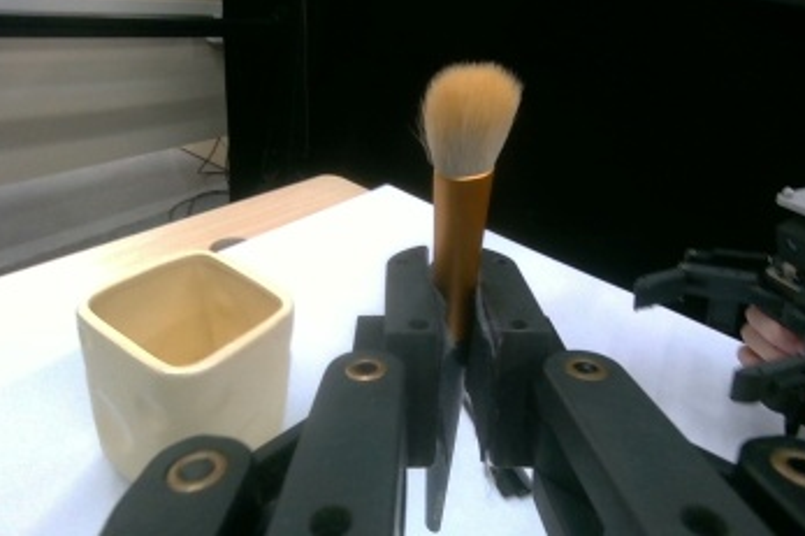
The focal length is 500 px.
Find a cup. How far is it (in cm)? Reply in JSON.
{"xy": [184, 328], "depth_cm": 30.3}
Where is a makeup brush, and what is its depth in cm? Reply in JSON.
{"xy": [472, 98], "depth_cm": 7.2}
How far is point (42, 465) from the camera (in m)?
0.28
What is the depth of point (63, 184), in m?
1.61
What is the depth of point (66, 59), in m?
1.30
